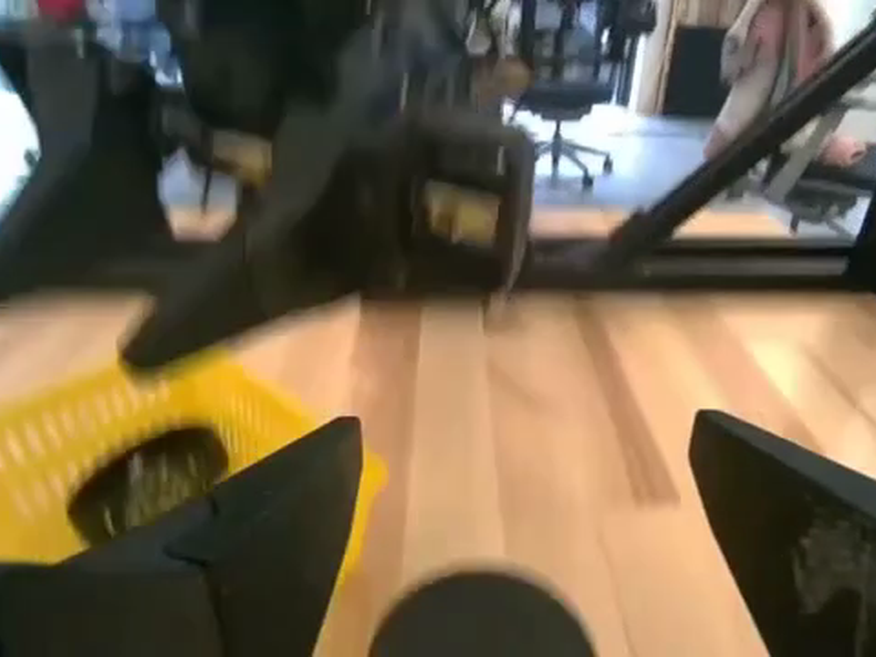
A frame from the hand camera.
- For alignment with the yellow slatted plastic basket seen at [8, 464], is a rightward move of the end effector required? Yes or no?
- no
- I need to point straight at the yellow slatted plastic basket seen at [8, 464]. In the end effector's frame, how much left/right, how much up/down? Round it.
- left by 21 centimetres, then down by 8 centimetres
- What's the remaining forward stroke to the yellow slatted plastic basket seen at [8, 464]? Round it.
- 11 centimetres
